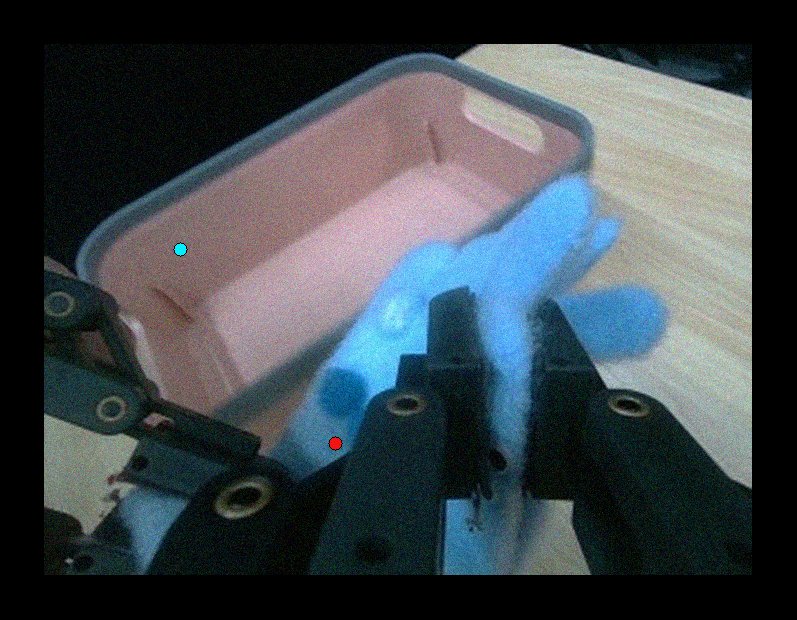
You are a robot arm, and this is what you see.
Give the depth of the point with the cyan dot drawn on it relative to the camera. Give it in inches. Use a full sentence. In this image, the depth of the point with the cyan dot drawn on it is roughly 14 inches.
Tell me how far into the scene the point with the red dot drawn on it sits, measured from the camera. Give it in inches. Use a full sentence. Seen from the camera, the point with the red dot drawn on it lies at a depth of 4 inches.
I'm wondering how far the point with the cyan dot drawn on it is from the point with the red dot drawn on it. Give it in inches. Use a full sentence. The distance from the point with the red dot drawn on it to the point with the cyan dot drawn on it is 11 inches.
